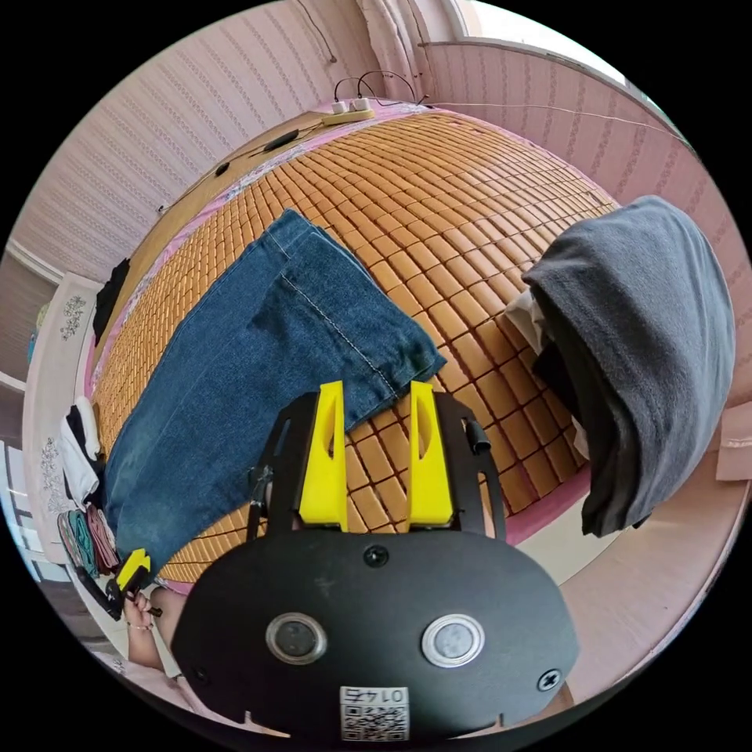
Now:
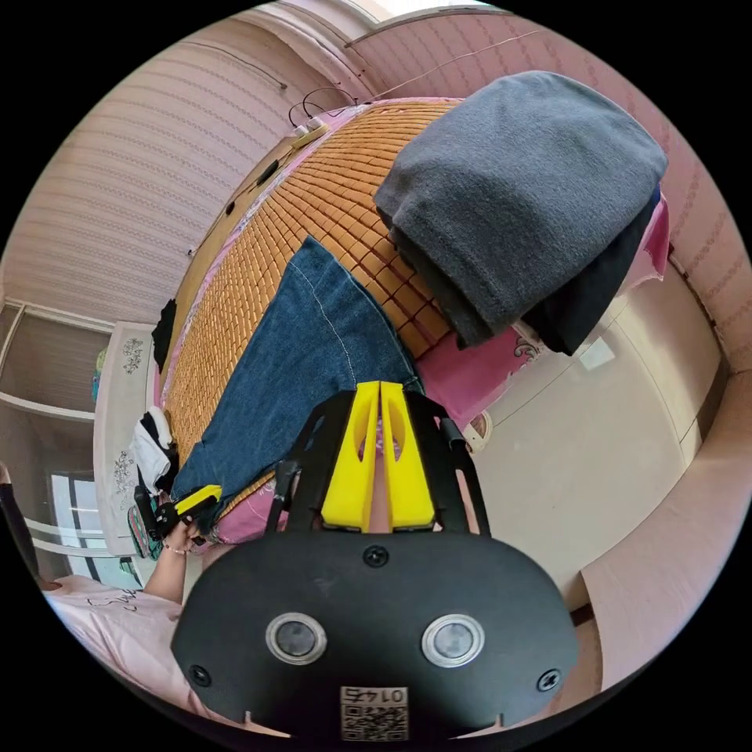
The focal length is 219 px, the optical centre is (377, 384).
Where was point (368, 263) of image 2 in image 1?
[466, 349]
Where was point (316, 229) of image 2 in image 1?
[362, 241]
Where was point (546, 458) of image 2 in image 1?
hidden
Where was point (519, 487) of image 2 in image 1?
hidden
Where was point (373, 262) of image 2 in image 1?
[474, 350]
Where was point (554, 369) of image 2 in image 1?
hidden
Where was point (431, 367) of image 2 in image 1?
[525, 520]
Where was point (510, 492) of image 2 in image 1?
hidden
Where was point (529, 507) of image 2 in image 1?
hidden
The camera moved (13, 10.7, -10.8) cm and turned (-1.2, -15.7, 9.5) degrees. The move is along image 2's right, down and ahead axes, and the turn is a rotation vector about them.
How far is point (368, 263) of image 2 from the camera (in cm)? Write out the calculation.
In image 1: (466, 349)
Lens distortion: too large to triangulate
Estimated depth ≈ 26.4 cm
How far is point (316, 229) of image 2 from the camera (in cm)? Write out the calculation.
In image 1: (362, 241)
Lens distortion: too large to triangulate
Estimated depth ≈ 34.3 cm
